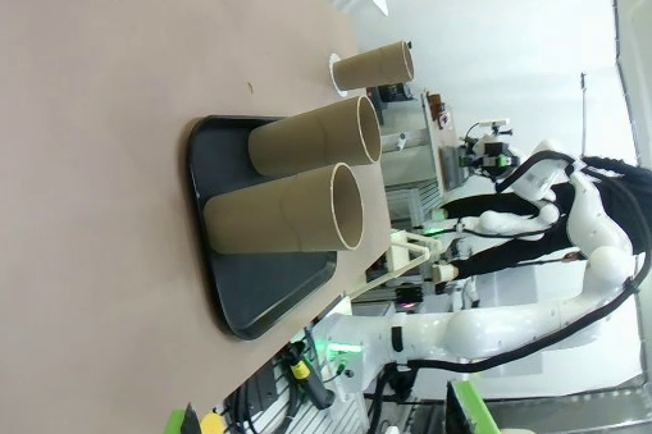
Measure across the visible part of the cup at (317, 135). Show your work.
Actual size ~ 16.5 cm
Opposite edges: (249, 145), (378, 128)
Apparent size = sqrt((378 - 249)**2 + (145 - 128)**2) = 130 px
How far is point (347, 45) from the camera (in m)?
1.046
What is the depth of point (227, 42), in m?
0.557
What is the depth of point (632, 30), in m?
2.741
